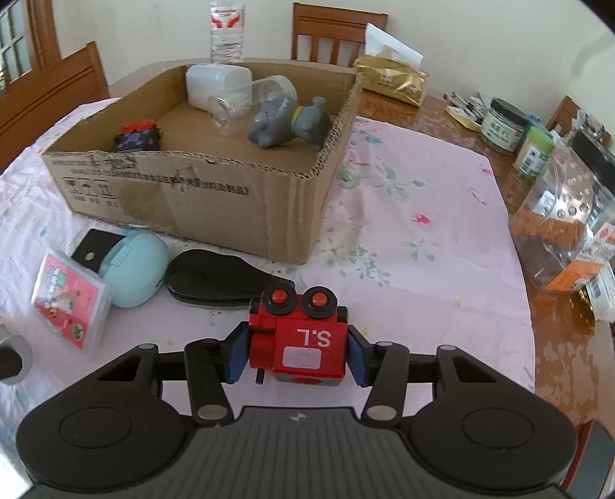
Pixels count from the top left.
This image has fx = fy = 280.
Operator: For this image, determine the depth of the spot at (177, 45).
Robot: Somewhere near 103.3 centimetres.
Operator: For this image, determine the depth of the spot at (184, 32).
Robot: Somewhere near 97.5 centimetres.
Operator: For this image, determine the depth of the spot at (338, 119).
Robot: Somewhere near 18.1 centimetres.
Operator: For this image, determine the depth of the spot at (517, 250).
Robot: Somewhere near 22.2 centimetres.
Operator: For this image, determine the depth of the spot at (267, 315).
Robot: Somewhere near 13.0 centimetres.
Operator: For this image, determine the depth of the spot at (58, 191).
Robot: Somewhere near 24.1 centimetres.
